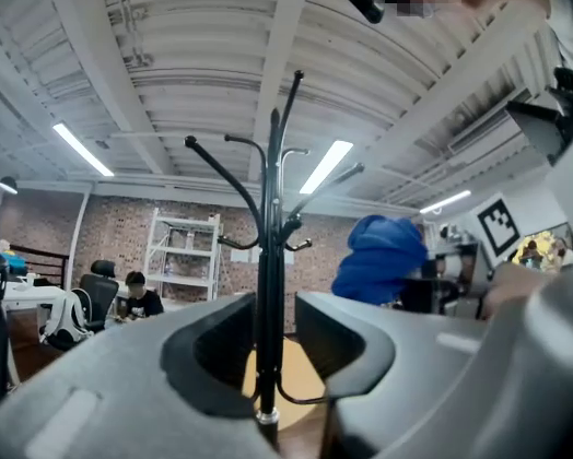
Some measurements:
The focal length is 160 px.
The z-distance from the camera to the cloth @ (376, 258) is 0.15 m.
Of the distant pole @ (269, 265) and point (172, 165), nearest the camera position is the distant pole @ (269, 265).
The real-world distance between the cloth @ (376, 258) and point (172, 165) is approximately 3.00 m.
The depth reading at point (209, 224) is 1.97 m.
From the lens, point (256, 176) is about 2.29 m away.
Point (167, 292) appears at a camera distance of 2.06 m.
